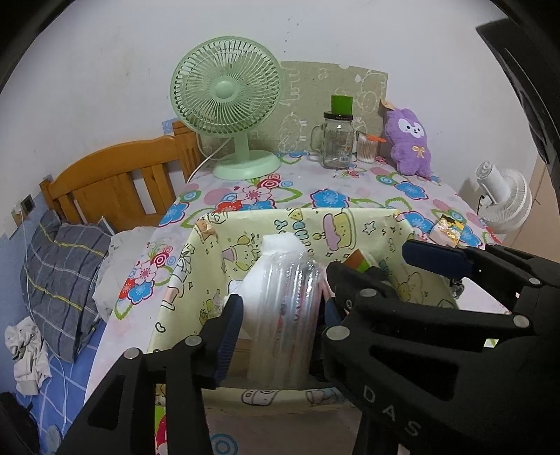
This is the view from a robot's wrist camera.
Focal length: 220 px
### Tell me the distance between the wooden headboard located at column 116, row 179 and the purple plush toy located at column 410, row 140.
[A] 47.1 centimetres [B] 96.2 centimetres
[B]

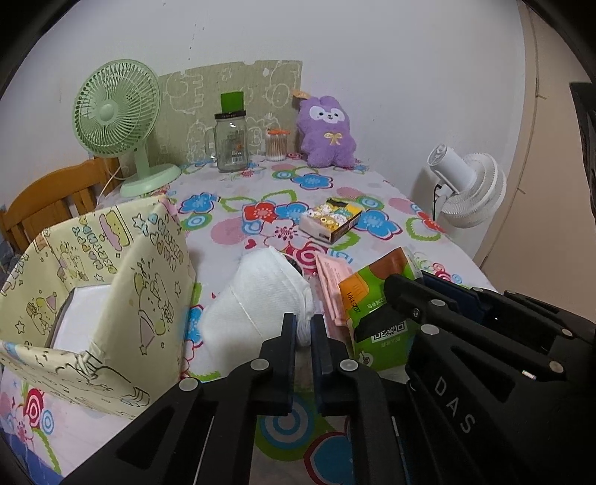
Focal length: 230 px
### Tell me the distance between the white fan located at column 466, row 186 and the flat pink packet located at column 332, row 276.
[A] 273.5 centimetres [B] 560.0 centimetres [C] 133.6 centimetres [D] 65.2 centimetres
[D]

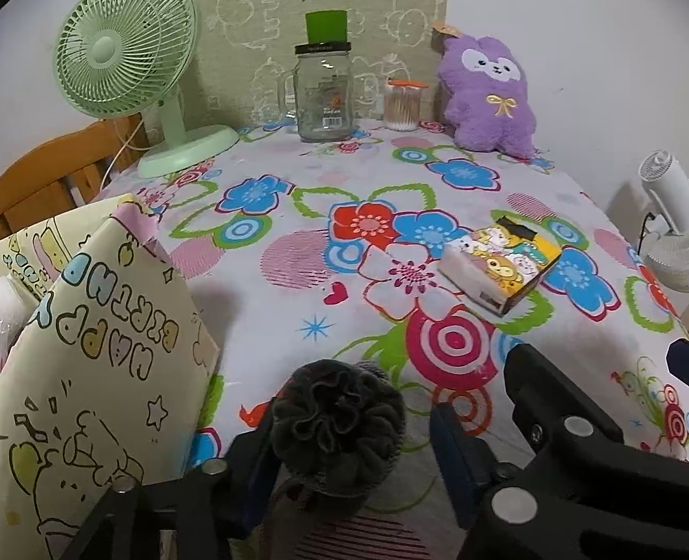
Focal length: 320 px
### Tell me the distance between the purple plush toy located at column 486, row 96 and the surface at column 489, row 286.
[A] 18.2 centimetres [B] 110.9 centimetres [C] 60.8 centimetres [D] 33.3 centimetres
[D]

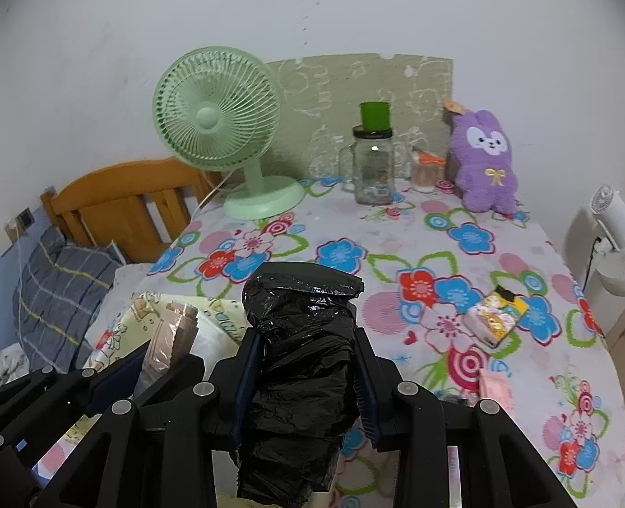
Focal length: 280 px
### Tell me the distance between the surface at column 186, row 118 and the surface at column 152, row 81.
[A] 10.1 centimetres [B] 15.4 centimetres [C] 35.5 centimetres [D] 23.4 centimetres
[C]

